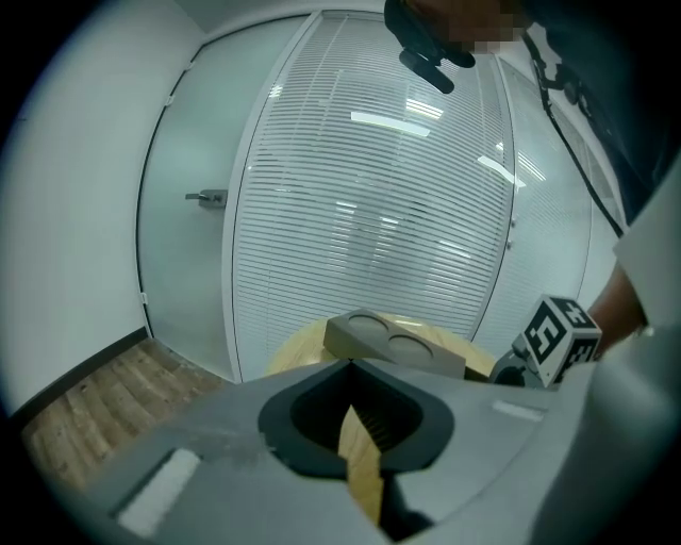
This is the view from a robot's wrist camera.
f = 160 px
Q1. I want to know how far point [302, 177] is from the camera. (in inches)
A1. 19.3 inches.

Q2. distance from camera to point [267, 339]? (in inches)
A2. 24.8 inches.

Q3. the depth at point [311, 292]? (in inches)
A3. 22.7 inches.

